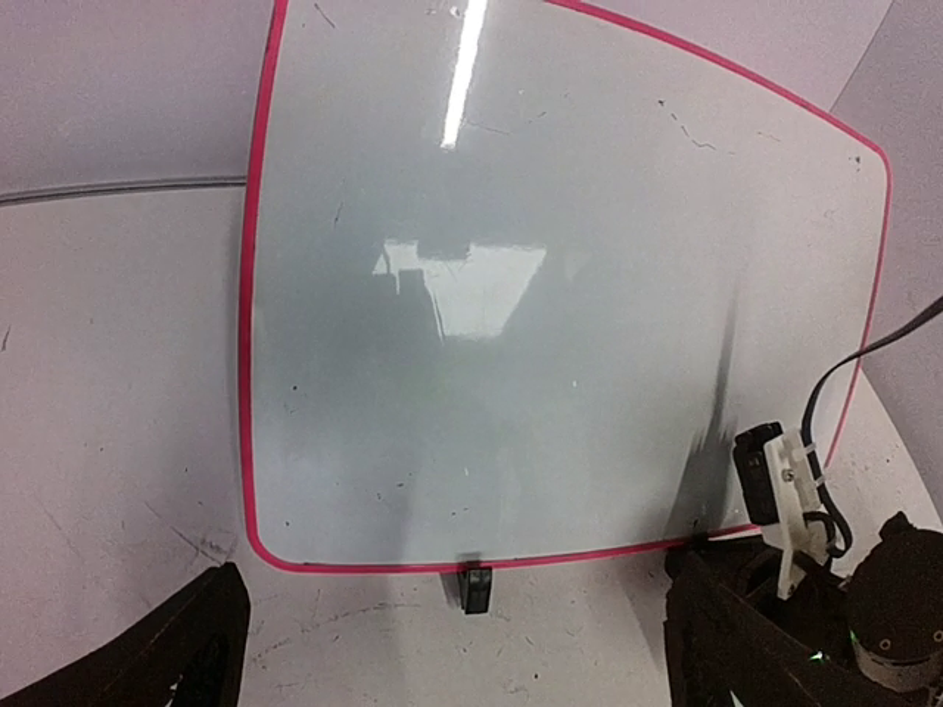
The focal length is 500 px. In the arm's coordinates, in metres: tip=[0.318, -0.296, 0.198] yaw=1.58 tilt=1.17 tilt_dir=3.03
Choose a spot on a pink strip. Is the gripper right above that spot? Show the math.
Pink strip: pixel (254, 190)
Spot straight below the gripper: (363, 659)
Gap right in the picture ≈ -0.084 m
Gap up in the picture ≈ 0.153 m
Picture right, in the arm's axes = (cos(yaw), sin(yaw)) = (cos(1.58), sin(1.58)) = (-0.009, 1.000)
Picture up, in the arm's axes = (-sin(yaw), cos(yaw)) = (-1.000, -0.009)
Move = gap right × picture right + gap up × picture up = -0.084 × (-0.009, 1.000) + 0.153 × (-1.000, -0.009) = (-0.152, -0.085) m
Target = tip + move = (0.318, -0.296) + (-0.152, -0.085) = (0.166, -0.381) m
Length of the move = √((-0.152)² + (-0.085)²) = 0.174 m
Lined up (within 0.02 m)? 0.174 ≥ 0.02, so no
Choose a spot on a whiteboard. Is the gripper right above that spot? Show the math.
Whiteboard: pixel (557, 251)
Spot straight below the gripper: (363, 659)
Gap right in the picture ≈ 0.054 m
Gap up in the picture ≈ 0.160 m
Picture right, in the arm's axes = (cos(yaw), sin(yaw)) = (cos(1.58), sin(1.58)) = (-0.009, 1.000)
Picture up, in the arm's axes = (-sin(yaw), cos(yaw)) = (-1.000, -0.009)
Move = gap right × picture right + gap up × picture up = 0.054 × (-0.009, 1.000) + 0.160 × (-1.000, -0.009) = (-0.160, 0.053) m
Target = tip + move = (0.318, -0.296) + (-0.160, 0.053) = (0.158, -0.243) m
Length of the move = √((-0.160)² + 0.053²) = 0.169 m
Lined up (within 0.02 m)? 0.169 ≥ 0.02, so no
